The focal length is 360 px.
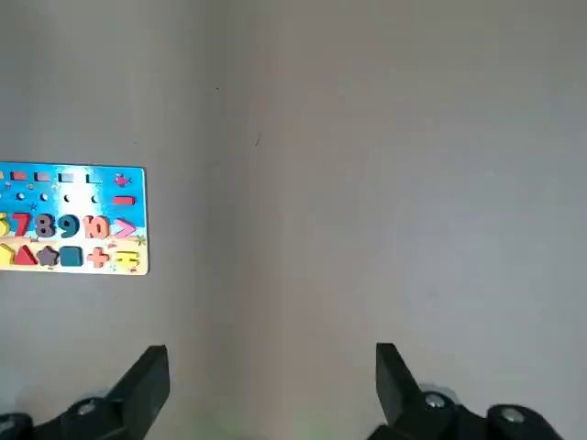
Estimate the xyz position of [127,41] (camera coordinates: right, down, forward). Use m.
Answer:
(-0.251, -0.271, 0.530)

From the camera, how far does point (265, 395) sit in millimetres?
628

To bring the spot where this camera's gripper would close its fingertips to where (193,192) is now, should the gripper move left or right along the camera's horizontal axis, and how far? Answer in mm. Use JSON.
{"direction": "left", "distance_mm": 153}

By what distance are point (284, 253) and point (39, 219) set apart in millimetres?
404

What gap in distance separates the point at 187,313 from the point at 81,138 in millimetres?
329

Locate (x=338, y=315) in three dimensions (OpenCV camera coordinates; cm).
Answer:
(7.5, 15.9, 60.0)

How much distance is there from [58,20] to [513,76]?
0.685 meters

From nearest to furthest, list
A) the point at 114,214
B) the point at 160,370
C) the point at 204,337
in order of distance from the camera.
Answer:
the point at 160,370 → the point at 114,214 → the point at 204,337

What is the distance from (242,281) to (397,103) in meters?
0.376

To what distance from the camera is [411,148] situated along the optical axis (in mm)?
550

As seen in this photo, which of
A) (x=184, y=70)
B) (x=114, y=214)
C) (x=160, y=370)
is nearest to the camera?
(x=160, y=370)

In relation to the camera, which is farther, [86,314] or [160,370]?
[86,314]

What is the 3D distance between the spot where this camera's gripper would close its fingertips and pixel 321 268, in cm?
43.4

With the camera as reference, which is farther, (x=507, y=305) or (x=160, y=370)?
(x=507, y=305)

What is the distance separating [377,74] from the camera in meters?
0.532

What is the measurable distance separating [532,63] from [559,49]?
0.136 feet

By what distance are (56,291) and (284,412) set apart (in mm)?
449

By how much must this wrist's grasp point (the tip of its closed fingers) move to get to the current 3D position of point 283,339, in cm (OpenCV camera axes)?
(-1.0, 14.8, 45.3)

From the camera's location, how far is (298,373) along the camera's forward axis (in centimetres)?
61.9

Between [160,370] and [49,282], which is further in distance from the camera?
[49,282]

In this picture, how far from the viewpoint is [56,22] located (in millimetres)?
526

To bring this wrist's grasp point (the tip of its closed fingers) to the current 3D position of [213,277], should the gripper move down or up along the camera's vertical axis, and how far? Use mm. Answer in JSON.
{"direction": "down", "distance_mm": 38}

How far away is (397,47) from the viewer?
524 mm

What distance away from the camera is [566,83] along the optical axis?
20.82 inches

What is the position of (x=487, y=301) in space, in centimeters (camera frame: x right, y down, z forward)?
(32.3, 13.3, 59.1)

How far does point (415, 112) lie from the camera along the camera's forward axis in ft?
1.773

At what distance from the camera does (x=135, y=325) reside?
0.609 m
